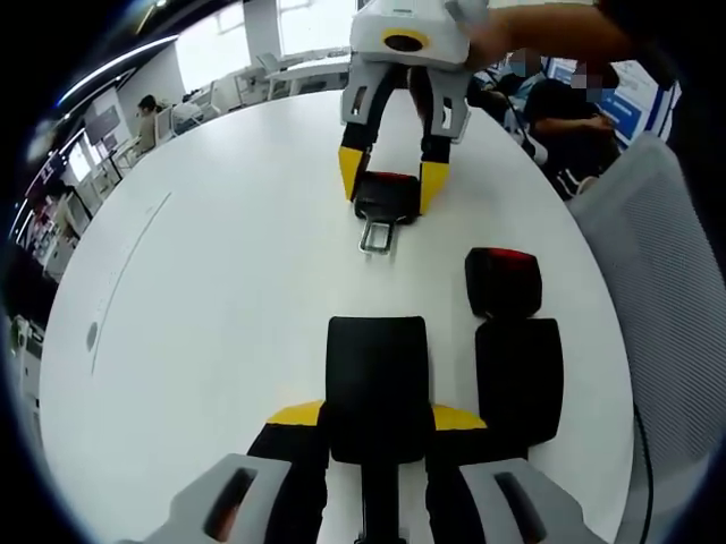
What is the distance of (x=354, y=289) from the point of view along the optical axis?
0.531ft

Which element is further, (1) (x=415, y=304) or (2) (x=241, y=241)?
(2) (x=241, y=241)

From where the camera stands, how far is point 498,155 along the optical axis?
26.4 centimetres

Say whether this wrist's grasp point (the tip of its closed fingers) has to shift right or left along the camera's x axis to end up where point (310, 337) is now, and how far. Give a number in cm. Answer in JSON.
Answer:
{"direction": "left", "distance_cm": 4.3}

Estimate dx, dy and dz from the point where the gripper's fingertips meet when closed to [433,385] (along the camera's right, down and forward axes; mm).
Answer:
(32, -1, 14)

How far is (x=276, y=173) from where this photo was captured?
0.237 m

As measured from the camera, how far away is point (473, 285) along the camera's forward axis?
14.7 centimetres

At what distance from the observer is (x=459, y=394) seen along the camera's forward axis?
0.126 meters

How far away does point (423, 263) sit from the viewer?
0.565 ft

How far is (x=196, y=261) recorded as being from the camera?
0.178 m

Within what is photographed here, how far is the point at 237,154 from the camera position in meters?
0.278

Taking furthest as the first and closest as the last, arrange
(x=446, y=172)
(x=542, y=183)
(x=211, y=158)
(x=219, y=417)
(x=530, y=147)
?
(x=530, y=147) > (x=211, y=158) > (x=542, y=183) > (x=446, y=172) > (x=219, y=417)

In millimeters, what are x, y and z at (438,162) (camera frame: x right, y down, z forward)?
(53, -100, 168)

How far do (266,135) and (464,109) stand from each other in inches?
12.42

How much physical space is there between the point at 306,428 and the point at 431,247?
0.150 meters

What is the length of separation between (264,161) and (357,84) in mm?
169

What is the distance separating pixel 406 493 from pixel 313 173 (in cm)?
28.5

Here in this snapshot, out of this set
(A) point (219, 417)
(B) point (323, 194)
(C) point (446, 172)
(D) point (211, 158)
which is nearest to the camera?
(A) point (219, 417)

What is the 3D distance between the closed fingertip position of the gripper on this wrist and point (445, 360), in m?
0.048

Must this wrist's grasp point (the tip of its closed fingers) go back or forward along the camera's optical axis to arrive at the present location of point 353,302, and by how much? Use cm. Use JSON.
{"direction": "forward", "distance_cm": 4.2}

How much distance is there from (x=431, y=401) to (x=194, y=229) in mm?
269

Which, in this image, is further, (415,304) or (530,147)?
(530,147)

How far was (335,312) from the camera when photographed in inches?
6.05

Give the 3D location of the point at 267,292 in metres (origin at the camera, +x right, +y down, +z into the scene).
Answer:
(-0.076, 0.004, 0.161)

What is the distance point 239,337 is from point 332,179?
17.3 cm

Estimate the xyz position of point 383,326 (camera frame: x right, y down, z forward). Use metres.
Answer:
(0.005, 0.019, 0.114)

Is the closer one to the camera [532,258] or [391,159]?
[532,258]
